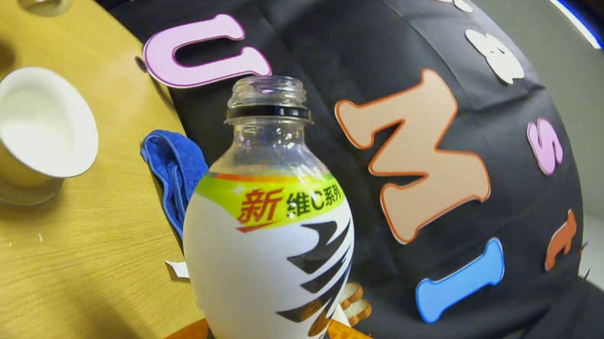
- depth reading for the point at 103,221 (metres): 0.194
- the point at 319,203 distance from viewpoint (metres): 0.072
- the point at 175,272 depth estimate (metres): 0.270
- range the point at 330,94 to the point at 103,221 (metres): 0.578
